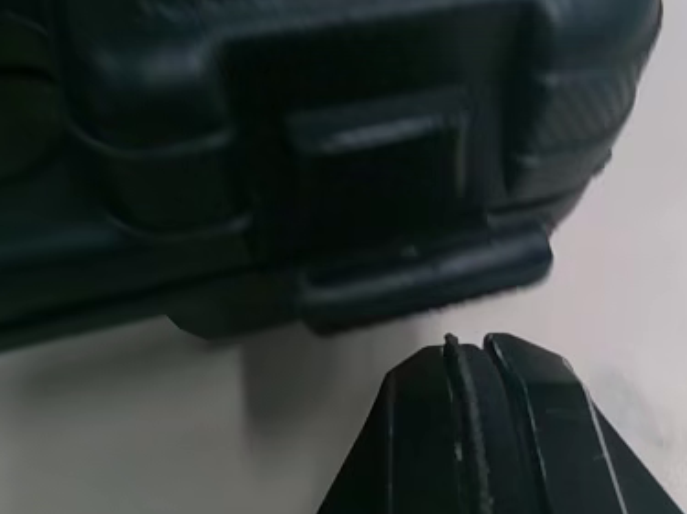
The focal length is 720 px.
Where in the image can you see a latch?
(392, 194)

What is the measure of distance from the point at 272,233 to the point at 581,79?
0.03 m

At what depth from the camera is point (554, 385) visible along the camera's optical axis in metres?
0.07

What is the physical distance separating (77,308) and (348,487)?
0.101 ft

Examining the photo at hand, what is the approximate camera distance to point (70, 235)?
0.218 ft

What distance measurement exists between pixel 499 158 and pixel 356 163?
0.01 meters

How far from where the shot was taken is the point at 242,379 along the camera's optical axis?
0.10 m

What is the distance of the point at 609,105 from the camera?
0.211 ft

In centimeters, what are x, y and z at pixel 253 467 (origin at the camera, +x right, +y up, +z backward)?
(-1.1, -2.7, -9.3)

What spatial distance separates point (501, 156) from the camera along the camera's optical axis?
0.220 ft

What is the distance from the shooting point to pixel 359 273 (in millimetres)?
73

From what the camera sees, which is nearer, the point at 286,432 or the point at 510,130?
the point at 510,130

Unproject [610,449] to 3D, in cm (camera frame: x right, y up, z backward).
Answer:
(2.6, -1.9, -6.6)

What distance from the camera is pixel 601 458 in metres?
0.07

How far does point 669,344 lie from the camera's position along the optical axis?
10.5cm
